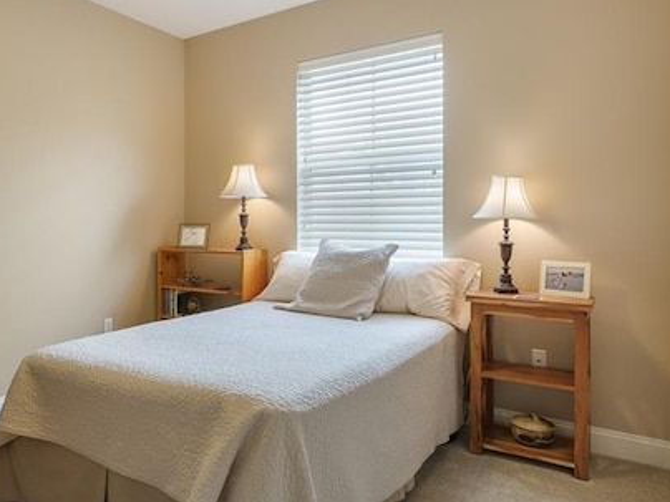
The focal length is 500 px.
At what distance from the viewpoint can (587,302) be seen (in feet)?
8.23

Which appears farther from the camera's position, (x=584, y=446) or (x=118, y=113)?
(x=118, y=113)

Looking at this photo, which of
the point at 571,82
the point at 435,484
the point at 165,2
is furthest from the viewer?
the point at 165,2

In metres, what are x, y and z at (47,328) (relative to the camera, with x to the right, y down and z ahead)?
(-1.92, 0.52, 3.14)

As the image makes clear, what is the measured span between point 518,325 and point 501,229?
21.6 inches

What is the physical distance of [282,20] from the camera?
365 cm

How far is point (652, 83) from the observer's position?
2622mm

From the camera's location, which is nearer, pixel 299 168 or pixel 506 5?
pixel 506 5

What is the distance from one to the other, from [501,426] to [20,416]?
97.4 inches

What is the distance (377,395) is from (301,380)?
0.38 meters

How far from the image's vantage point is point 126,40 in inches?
141

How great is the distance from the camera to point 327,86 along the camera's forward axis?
3548mm

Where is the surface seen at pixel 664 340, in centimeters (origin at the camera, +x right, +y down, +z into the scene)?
(158, 43, 266)

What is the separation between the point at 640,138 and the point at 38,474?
3.12 meters

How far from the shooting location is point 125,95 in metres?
3.59

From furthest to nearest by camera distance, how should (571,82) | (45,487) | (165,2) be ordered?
(165,2) → (571,82) → (45,487)

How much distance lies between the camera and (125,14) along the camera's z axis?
353 centimetres

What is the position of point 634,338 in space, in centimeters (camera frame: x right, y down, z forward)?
(148, 43, 272)

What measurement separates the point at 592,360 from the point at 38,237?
11.0 ft

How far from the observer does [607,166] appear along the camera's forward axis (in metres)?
2.74

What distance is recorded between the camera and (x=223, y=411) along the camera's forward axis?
1453mm

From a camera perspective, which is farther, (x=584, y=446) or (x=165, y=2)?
(x=165, y=2)

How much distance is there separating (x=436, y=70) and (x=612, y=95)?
96 centimetres
